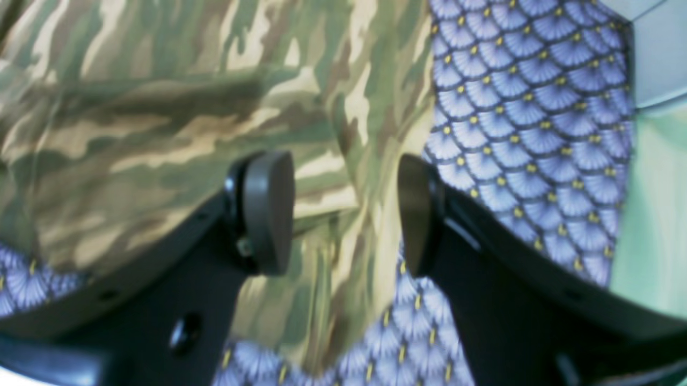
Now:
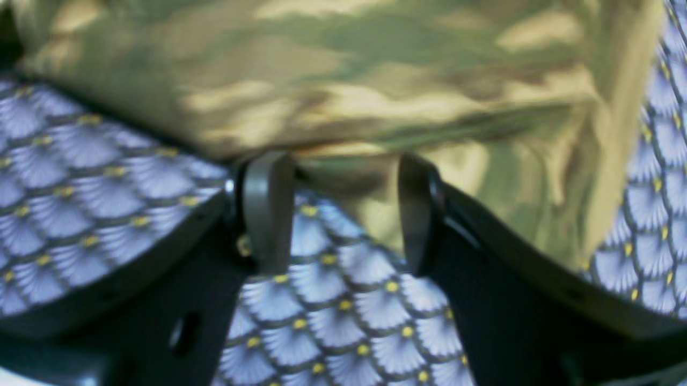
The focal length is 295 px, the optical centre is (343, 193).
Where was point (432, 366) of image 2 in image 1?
out of view
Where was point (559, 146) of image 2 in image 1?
[346, 236]
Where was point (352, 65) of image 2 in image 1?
[178, 196]
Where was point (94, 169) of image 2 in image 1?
out of view
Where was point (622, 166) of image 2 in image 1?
[394, 247]
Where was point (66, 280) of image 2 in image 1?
out of view
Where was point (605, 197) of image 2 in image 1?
[385, 270]
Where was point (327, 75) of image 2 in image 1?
[158, 205]
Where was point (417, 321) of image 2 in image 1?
out of view
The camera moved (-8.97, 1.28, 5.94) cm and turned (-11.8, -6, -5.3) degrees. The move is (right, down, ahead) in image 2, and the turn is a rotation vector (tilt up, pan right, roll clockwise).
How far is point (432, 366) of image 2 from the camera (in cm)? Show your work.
In image 1: out of view, so can't triangulate
Depth ≈ 17.0 cm
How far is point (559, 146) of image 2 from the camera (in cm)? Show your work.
In image 1: (346, 236)
Lens distortion: small
Corrected for the turn = (346, 236) rotated by (11.8, 6, 5.3) degrees = (376, 177)
Disparity in x = 376 - 559 = -183 px
Pixels from centre = 376 - 343 = 33 px
Depth = (focal length · move right - pixels from centre · move ahead) / disparity = (295 · (-8.97) - 33 · 5.94) / (-183) = (-2646.15 - 196.02) / (-183) = -2842.17 / (-183) = 15.5 cm
